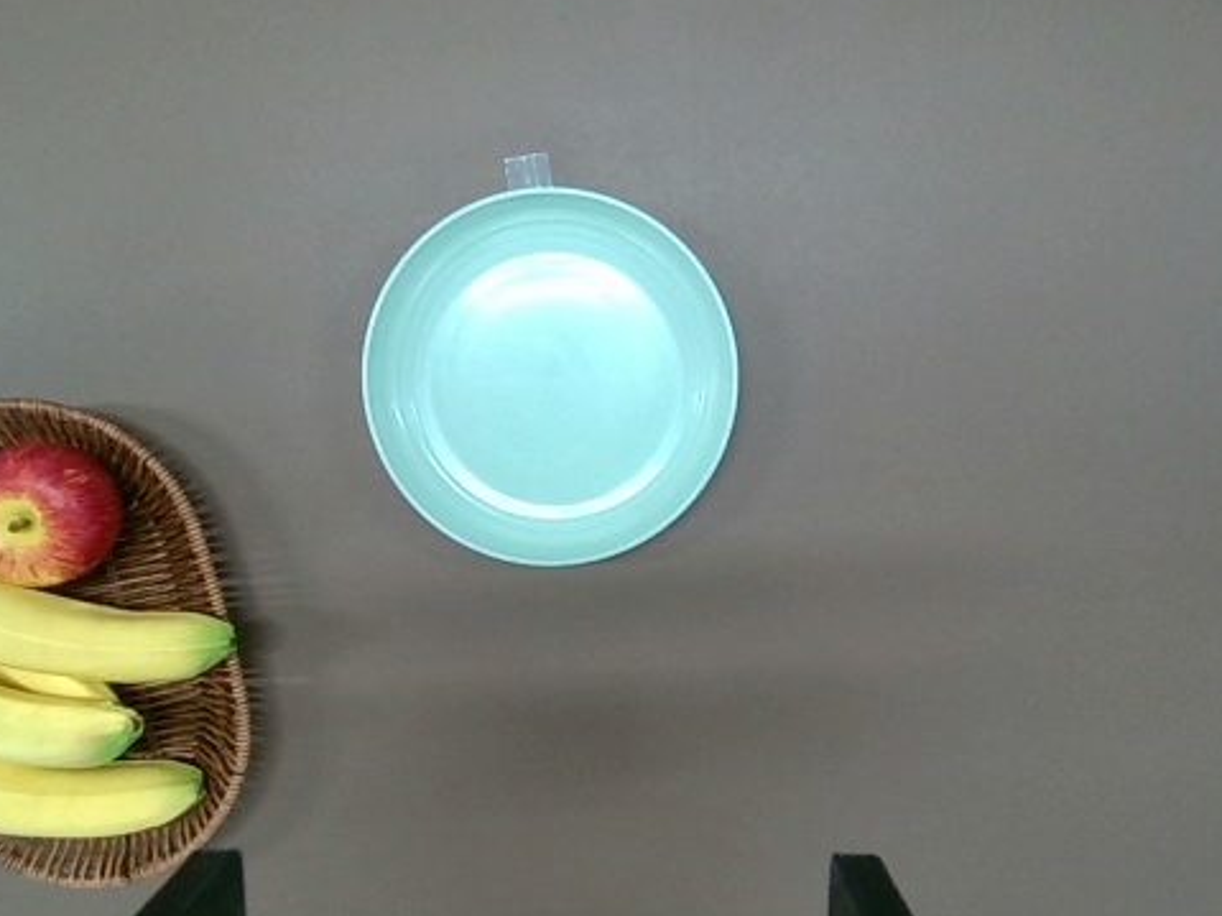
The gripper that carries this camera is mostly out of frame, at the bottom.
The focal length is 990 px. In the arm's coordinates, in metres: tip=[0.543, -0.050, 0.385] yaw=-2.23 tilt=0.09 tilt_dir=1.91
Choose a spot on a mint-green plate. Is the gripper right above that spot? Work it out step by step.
Mint-green plate: at (552, 343)
Where the gripper would land: (619, 498)
Offset right in the image: about -0.035 m
Offset up in the image: about 0.084 m
Image right, in the arm's axes = (cos(yaw), sin(yaw)) = (cos(-2.23), sin(-2.23)) = (-0.612, -0.790)
Image up, in the arm's axes = (-sin(yaw), cos(yaw)) = (0.790, -0.612)
Move = offset right * image right + offset up * image up = -0.035 * (-0.612, -0.790) + 0.084 * (0.790, -0.612) = (0.088, -0.024) m
New position = tip + move = (0.543, -0.050) + (0.088, -0.024) = (0.631, -0.074) m
Distance to move = sqrt(0.088^2 + (-0.024)^2) = 0.091 m
Lined up (within 0.02 m)? 0.091 >= 0.02, so no
